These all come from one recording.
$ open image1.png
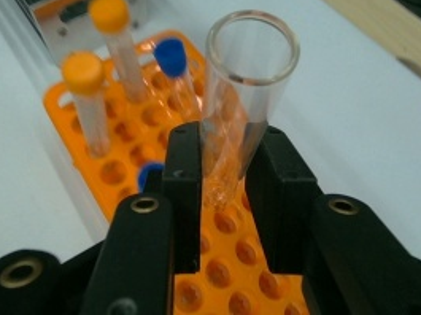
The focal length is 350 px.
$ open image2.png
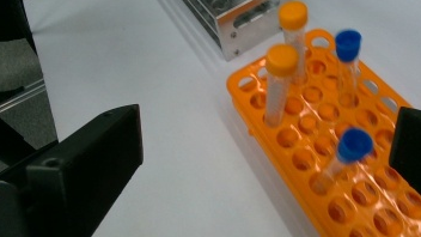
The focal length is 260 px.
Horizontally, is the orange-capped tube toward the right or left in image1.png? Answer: left
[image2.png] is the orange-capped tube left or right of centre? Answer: right
